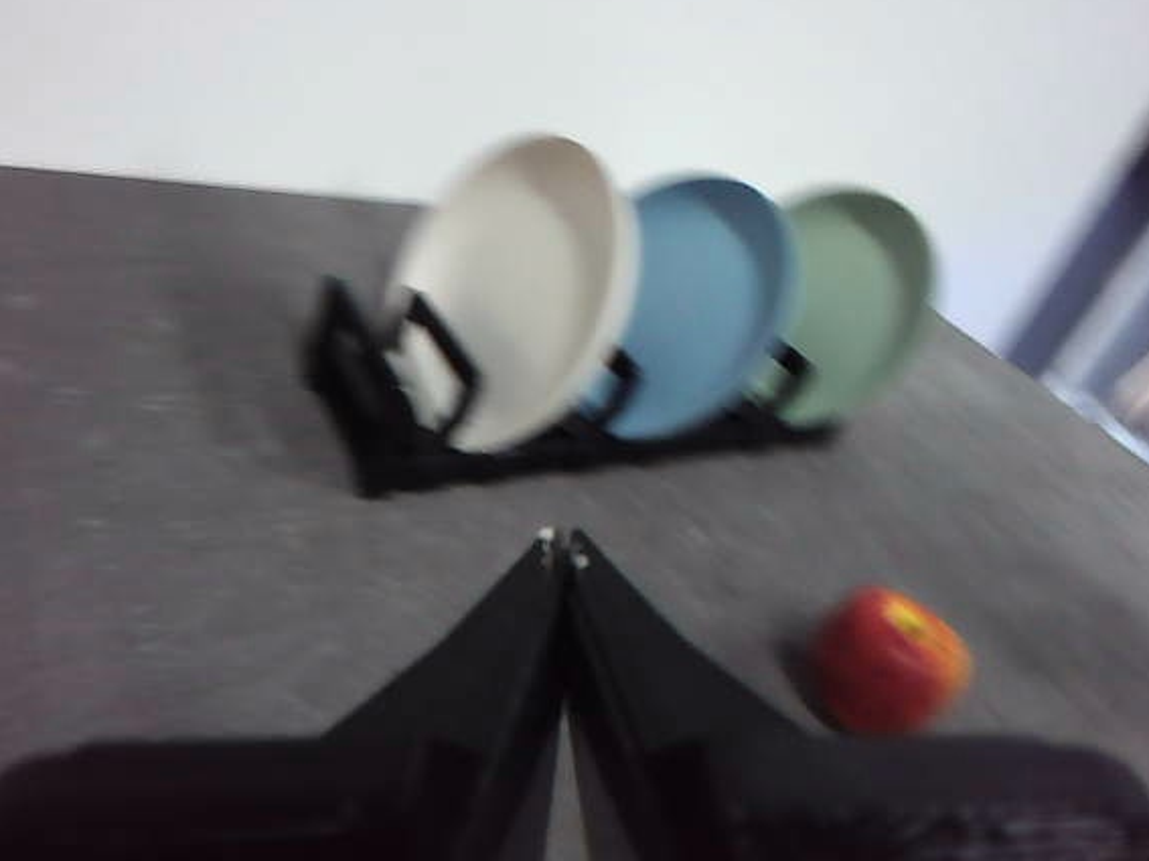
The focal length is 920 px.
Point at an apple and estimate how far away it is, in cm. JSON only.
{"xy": [890, 659], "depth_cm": 45.5}
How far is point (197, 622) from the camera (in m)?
0.41
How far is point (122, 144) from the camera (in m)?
0.73
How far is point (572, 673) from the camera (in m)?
0.11
